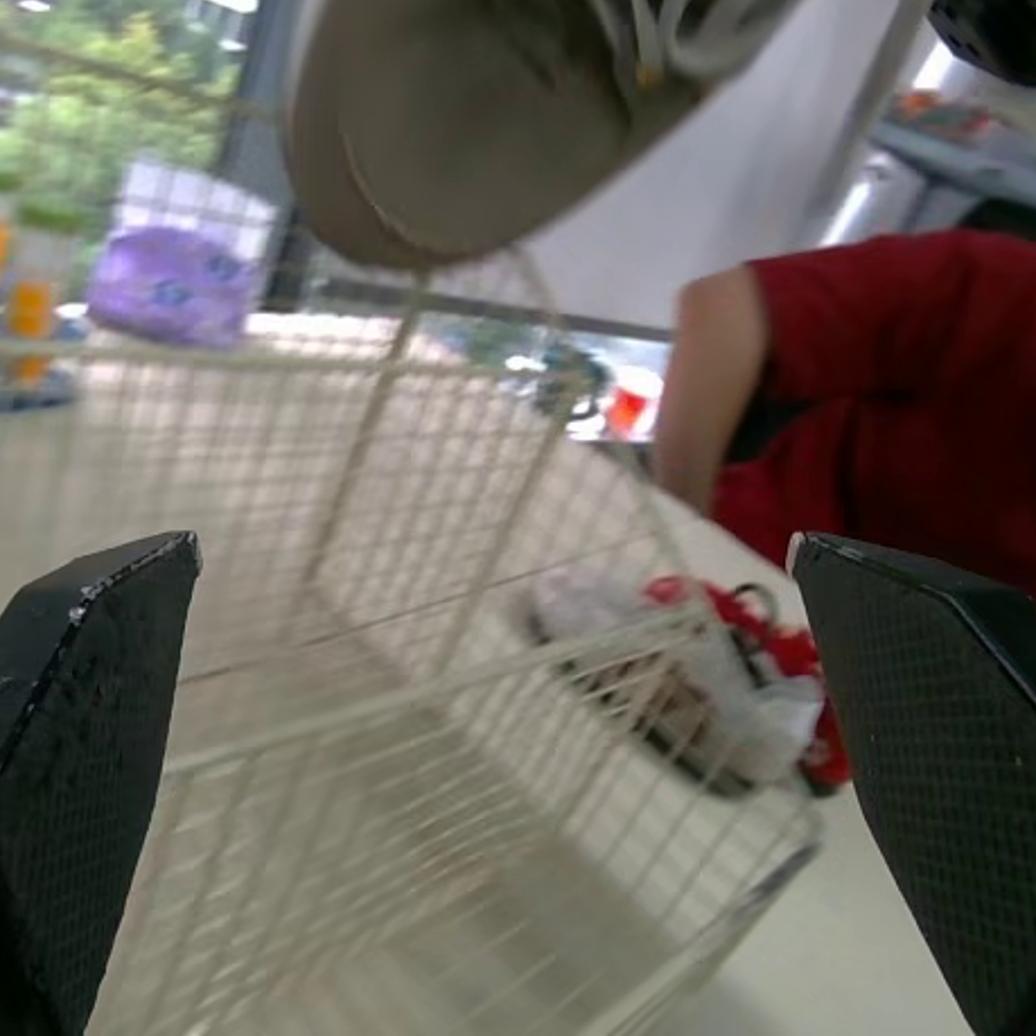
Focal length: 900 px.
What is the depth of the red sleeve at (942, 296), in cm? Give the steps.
Real size ≈ 14.7 cm
Opposite edges: (940, 234), (945, 387)
Size in the image = √((945 - 940)² + (387 - 234)²) = 153 px
Distance from the camera = focal length × real size / size in the image = 900 × 14.7 / 153 = 86.5 cm
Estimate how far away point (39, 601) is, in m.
0.074
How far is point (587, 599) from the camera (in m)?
0.458
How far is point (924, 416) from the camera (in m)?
0.851
